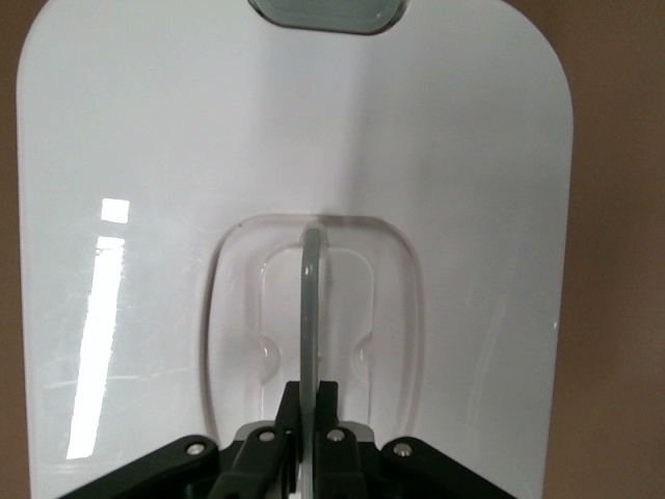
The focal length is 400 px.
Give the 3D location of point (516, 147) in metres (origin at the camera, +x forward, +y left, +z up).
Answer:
(0.220, -0.100, 0.059)

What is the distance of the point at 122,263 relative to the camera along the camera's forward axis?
0.652 ft

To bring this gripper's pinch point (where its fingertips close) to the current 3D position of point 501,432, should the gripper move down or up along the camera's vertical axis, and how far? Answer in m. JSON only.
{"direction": "down", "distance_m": 0.040}

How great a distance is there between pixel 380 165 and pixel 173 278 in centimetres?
12.3

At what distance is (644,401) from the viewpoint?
0.412 metres

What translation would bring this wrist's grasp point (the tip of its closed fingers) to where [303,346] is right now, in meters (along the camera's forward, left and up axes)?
(0.005, 0.003, 0.023)

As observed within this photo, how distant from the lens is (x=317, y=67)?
0.204 m

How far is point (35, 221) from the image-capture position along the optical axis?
18.5 cm

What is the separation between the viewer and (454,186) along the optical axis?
0.220m

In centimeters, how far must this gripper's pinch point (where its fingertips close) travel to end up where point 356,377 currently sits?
6.3

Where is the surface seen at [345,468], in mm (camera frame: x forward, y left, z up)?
(98, -2, -53)

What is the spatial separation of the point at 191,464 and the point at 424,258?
6.08 inches

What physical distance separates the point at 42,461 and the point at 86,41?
20.3 cm

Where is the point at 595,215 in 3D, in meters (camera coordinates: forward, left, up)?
(0.381, -0.248, 0.037)

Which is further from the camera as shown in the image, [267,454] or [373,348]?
[373,348]

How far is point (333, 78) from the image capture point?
0.675 feet

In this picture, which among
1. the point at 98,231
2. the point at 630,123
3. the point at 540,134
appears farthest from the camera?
the point at 630,123

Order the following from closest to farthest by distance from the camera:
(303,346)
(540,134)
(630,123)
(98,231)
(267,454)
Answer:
(267,454) < (303,346) < (98,231) < (540,134) < (630,123)

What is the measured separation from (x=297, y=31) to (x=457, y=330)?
7.05 inches

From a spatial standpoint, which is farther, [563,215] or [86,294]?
[563,215]

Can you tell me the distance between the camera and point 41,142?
18.1cm

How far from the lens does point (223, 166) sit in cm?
20.2

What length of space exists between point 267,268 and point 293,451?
0.102 metres

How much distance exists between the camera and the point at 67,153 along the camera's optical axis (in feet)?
0.606

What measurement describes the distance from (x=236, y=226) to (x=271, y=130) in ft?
0.170

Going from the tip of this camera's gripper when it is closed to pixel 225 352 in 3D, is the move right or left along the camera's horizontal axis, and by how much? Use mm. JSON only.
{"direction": "left", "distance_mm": 48}

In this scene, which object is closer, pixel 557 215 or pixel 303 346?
pixel 303 346
